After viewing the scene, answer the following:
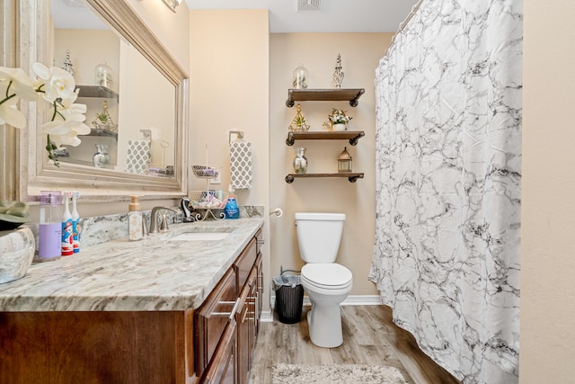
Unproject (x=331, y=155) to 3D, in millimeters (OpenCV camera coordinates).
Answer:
(429, -355, 2377)

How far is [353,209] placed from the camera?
2369 mm

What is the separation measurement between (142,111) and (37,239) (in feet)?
2.79

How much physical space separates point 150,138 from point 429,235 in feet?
5.54

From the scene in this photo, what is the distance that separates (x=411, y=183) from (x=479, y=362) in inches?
36.9

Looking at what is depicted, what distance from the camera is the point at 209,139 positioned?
2059 millimetres

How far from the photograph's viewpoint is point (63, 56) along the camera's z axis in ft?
2.88

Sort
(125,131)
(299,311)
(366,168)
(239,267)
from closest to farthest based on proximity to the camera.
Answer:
1. (239,267)
2. (125,131)
3. (299,311)
4. (366,168)

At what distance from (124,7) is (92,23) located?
261mm

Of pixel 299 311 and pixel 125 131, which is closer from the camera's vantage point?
pixel 125 131

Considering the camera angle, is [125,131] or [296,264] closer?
[125,131]

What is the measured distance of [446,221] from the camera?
4.11 feet

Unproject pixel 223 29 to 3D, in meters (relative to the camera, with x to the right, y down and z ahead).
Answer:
(-0.53, -1.35, 2.05)

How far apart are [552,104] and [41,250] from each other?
147cm

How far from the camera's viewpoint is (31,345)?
48cm

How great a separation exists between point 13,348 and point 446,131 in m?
1.66

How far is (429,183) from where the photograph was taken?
1.38 m

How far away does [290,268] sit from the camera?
235 centimetres

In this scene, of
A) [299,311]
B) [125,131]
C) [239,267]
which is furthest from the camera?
[299,311]

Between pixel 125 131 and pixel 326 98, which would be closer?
pixel 125 131

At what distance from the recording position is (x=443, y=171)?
4.18 feet

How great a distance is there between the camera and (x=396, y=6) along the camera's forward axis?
6.65ft

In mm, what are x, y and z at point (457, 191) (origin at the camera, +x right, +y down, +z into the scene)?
(827, -4, 1198)
